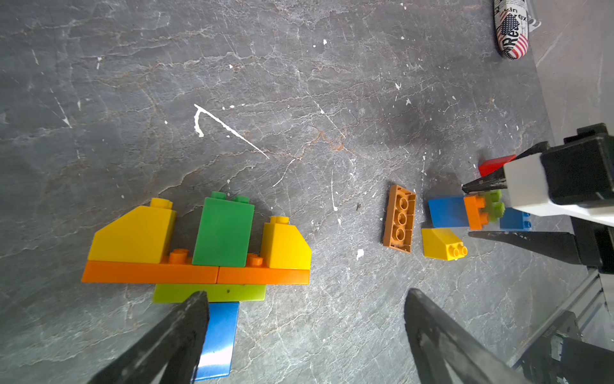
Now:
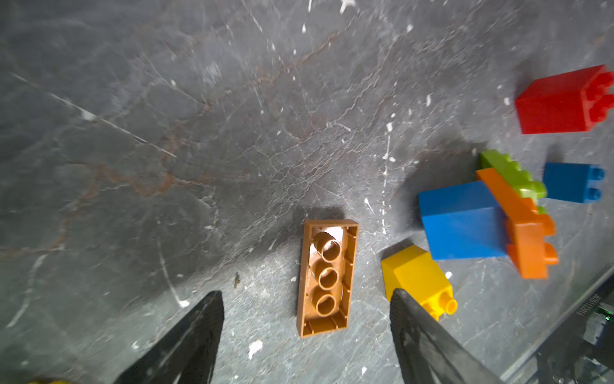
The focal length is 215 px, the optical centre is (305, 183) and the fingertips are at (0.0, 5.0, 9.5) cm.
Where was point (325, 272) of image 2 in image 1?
[400, 215]
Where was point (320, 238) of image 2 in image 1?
[398, 195]
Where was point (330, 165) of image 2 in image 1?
[400, 165]
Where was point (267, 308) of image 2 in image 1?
[368, 230]
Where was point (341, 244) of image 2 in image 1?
[406, 205]
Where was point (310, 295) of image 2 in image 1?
[393, 227]
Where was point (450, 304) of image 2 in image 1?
[464, 249]
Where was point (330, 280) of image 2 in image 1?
[402, 221]
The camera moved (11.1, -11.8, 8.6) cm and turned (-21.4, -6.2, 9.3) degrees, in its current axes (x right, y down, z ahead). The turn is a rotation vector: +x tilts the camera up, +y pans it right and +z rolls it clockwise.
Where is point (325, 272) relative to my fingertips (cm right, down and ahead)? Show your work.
Match in image 1: (400, 215)
Lens distortion: small
With the camera's turn undone = (400, 215) rotated by (21.4, 6.2, -9.3) degrees = (430, 114)
Parallax in y = 114 - 272 = -158 px
Pixels from centre = 114 - 183 = -69 px
Depth = (focal length * move down - pixels from centre * move ahead) / parallax = (215 * (-11.8) - (-69) * 8.6) / (-158) = (-2537 - (-593.4)) / (-158) = -1943.6 / (-158) = 12.3 cm
Right of the camera ~ 1.1 cm
Down from the camera ~ 4.7 cm
Offset = (right, down, depth) - fingertips = (1.1, 4.7, 12.3) - (0.0, 5.0, 9.5) = (1.1, -0.3, 2.8) cm
If I closed now, would that point be between the fingertips? no
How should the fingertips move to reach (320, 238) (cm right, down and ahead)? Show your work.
Match in image 1: (398, 195)
Lens distortion: small
With the camera's turn undone = (398, 195) rotated by (21.4, 6.2, -9.3) degrees = (429, 91)
Parallax in y = 91 - 238 = -147 px
Pixels from centre = 91 - 183 = -92 px
Depth = (focal length * move down - pixels from centre * move ahead) / parallax = (215 * (-11.8) - (-92) * 8.6) / (-147) = (-2537 - (-791.2)) / (-147) = -1745.8 / (-147) = 11.9 cm
Right of the camera ~ 0.8 cm
Down from the camera ~ 2.8 cm
Offset = (right, down, depth) - fingertips = (0.8, 2.8, 11.9) - (0.0, 5.0, 9.5) = (0.8, -2.2, 2.4) cm
If I closed now, would that point be between the fingertips? no
